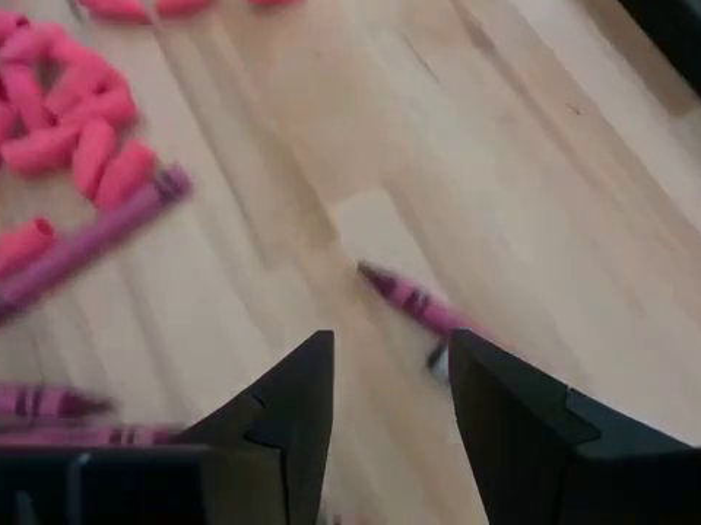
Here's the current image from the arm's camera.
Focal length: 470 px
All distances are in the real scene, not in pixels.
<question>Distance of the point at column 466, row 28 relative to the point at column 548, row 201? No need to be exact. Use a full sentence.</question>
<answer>Measured in 3D, the distance from the point at column 548, row 201 to the point at column 466, row 28 is 8 cm.</answer>
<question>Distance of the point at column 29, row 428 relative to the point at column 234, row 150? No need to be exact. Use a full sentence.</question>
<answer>Measured in 3D, the distance from the point at column 234, row 150 to the point at column 29, row 428 is 11 cm.</answer>
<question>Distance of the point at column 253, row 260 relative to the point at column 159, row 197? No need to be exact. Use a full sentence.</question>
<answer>Measured in 3D, the distance from the point at column 159, row 197 to the point at column 253, row 260 is 4 cm.</answer>
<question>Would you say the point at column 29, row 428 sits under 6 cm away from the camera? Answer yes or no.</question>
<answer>No.</answer>
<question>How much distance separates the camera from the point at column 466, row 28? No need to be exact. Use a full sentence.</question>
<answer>From the viewpoint of this photo, the point at column 466, row 28 is 20 cm away.</answer>
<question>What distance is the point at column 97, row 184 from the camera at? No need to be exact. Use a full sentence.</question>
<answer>The point at column 97, row 184 appears at a camera distance of 16 cm.</answer>
